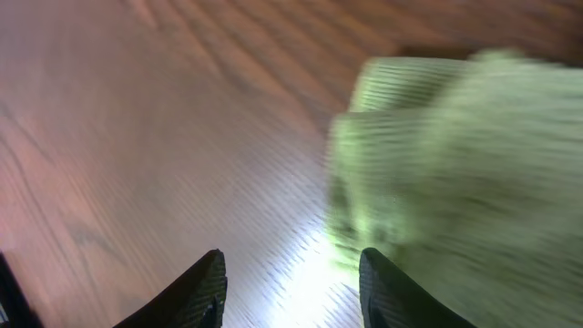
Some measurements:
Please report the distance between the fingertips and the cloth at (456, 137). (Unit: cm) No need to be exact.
8
